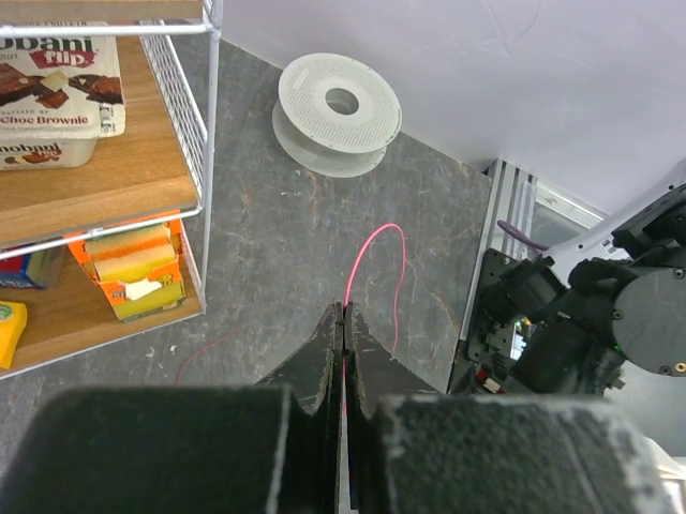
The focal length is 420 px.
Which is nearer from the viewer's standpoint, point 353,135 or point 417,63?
point 353,135

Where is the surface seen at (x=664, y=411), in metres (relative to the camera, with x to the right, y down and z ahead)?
(0.513, 0.251, 0.678)

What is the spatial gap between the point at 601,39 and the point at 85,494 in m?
0.738

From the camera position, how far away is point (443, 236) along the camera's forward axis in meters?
0.690

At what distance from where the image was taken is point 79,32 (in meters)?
0.158

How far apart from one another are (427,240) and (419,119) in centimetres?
25.3

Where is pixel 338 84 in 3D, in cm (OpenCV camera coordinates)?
(-1.8, -27.6, 66.5)

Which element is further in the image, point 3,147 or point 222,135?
point 222,135

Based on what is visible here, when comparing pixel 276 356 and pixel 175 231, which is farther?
pixel 276 356

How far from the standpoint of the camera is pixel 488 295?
63.7 centimetres

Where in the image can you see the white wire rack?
(205, 119)

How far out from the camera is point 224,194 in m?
0.598

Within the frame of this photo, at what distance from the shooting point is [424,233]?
0.680m

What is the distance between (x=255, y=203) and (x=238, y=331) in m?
0.188

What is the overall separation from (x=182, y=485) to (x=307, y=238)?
58.5cm

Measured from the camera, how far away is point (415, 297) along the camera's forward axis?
2.051ft

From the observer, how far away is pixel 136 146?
0.309 metres

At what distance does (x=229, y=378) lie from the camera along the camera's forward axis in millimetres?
501
